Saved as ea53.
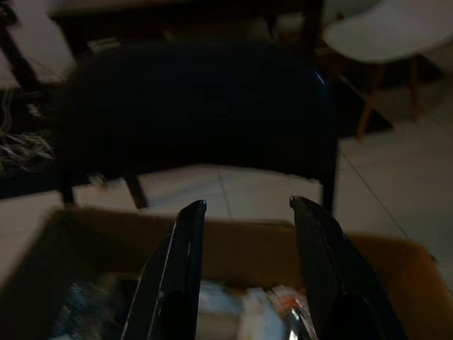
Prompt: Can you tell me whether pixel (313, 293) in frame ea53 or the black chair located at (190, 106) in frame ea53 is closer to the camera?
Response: pixel (313, 293) in frame ea53

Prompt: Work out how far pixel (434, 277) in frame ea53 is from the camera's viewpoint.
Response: 28.4 cm

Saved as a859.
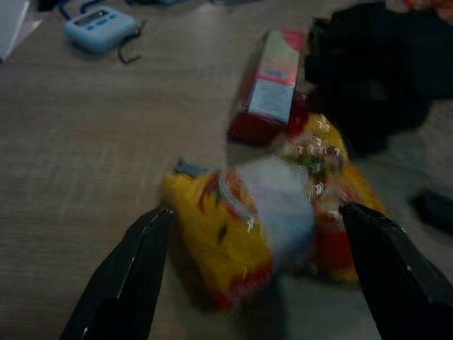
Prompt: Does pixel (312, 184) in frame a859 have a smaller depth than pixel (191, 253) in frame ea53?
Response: no

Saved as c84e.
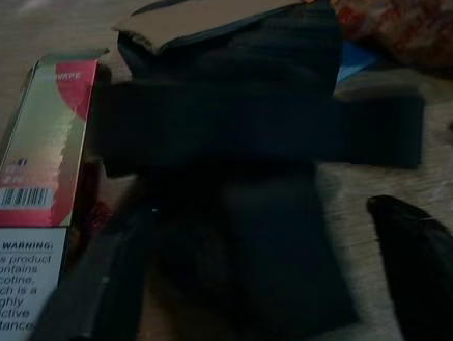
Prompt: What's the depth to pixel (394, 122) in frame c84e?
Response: 11.2 cm

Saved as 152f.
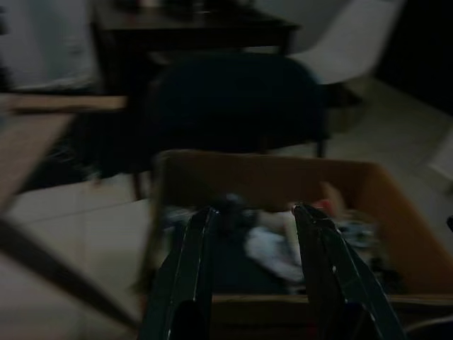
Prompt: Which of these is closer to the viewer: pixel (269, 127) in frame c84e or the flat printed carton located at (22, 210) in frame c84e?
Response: pixel (269, 127) in frame c84e

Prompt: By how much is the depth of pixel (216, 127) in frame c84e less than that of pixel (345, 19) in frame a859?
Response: 6.6 cm

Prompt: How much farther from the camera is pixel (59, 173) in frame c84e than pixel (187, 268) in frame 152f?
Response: 7.6 cm

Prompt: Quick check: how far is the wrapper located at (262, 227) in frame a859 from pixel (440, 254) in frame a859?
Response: 10.9 cm

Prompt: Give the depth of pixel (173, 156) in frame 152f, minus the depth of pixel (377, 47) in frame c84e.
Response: 34.7 cm

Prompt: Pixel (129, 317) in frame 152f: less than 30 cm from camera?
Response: no

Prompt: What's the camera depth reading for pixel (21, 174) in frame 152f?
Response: 28.5 cm

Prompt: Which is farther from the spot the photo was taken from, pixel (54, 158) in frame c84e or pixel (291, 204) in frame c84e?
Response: pixel (54, 158) in frame c84e

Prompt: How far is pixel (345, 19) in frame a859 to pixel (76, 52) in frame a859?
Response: 23.7 cm

